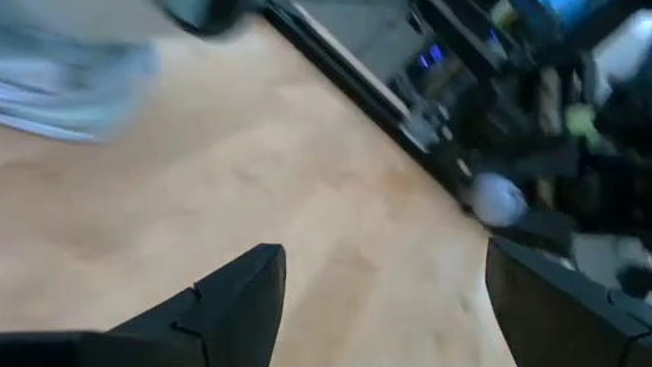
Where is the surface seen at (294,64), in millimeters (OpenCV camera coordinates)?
(-45, -170, 576)

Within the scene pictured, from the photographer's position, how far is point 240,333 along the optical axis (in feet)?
0.238

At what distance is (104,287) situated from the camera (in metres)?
0.229

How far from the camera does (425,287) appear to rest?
1.369 feet

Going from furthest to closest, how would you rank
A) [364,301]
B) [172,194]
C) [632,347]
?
[364,301] > [172,194] > [632,347]

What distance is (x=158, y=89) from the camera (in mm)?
364

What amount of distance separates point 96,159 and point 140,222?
0.181 ft

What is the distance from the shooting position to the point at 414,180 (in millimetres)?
572

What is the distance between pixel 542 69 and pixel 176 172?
11.19 inches

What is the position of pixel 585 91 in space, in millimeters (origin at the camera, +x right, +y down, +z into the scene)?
(183, -65, 273)

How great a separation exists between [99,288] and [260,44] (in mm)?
410

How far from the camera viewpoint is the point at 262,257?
90 mm

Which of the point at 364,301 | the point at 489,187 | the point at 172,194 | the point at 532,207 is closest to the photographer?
the point at 489,187

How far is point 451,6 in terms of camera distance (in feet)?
3.575

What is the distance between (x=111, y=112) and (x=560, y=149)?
31.0 cm

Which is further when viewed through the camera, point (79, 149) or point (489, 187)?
point (79, 149)

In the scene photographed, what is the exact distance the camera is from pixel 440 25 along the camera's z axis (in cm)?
109.3

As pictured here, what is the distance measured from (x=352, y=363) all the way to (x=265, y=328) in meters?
0.236

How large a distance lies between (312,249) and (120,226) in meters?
0.153

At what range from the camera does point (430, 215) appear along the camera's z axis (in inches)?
20.94

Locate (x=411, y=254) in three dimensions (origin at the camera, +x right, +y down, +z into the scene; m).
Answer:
(0.095, 0.078, 0.444)

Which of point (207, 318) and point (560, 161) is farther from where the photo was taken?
point (560, 161)

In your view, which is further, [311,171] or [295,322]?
[311,171]
